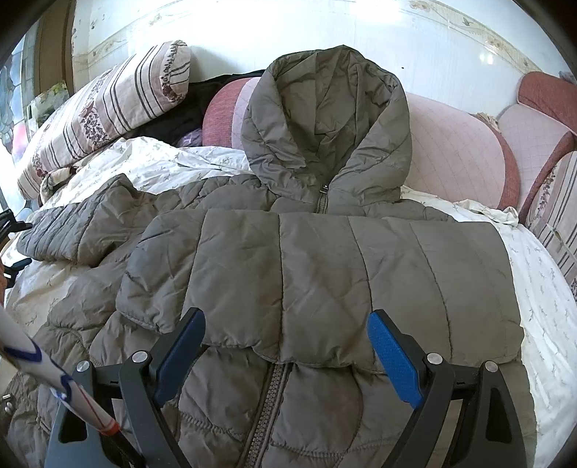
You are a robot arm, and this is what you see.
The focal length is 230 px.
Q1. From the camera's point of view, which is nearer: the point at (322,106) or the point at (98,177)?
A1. point at (322,106)

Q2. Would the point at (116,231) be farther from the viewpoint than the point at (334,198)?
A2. Nope

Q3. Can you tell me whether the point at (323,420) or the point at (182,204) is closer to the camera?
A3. point at (323,420)

